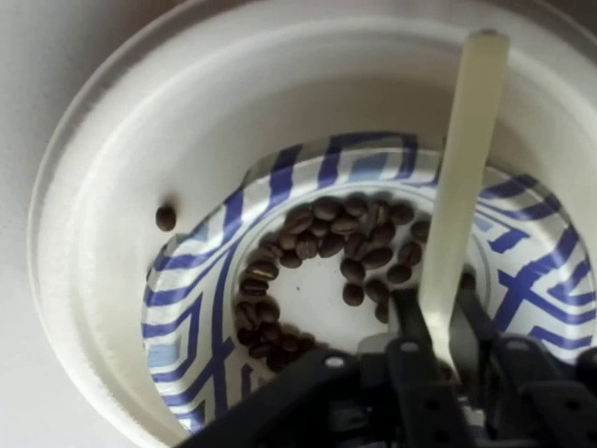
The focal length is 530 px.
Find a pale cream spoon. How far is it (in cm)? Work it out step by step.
Position in the image: (463, 166)
Opposite edges: (436, 192), (476, 199)
Apparent span = sqrt((476 - 436)^2 + (199 - 192)^2) = 41 px
Actual span ≈ 1.0 cm
Depth = focal length * actual span / apparent span = 530 * 1.0 / 41 = 12.9 cm
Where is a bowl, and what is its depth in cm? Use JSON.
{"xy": [187, 338], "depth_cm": 16.6}
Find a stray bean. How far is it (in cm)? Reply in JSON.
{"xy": [165, 217], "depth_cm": 17.0}
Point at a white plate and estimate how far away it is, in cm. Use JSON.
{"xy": [81, 238], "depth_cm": 15.9}
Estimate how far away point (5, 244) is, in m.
0.185
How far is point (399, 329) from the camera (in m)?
0.147
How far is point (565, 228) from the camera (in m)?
0.157
